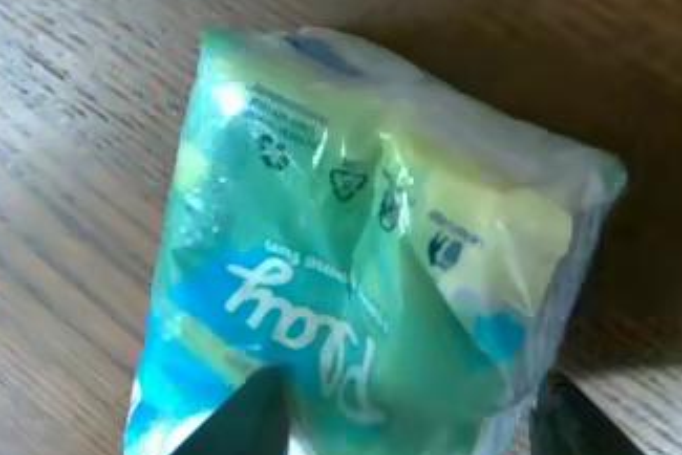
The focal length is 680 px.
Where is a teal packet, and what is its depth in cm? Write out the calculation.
Position in the image: (370, 263)
Endpoints: (165, 222), (545, 375)
Size in the image = √((545 - 165)² + (375 - 222)²) = 410 px
True size ≈ 5.2 cm
Distance from the camera = focal length × true size / size in the image = 680 × 5.2 / 410 = 8.6 cm
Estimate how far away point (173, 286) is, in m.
0.090
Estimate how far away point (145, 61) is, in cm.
12.1
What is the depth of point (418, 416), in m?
0.079
